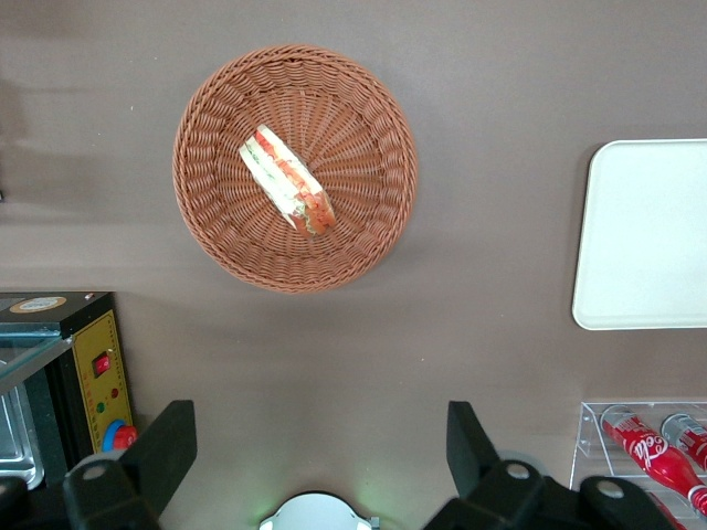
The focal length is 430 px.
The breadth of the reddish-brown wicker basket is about 29.2 cm.
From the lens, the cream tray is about 58.8 cm away.
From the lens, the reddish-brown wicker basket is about 55.8 cm away.
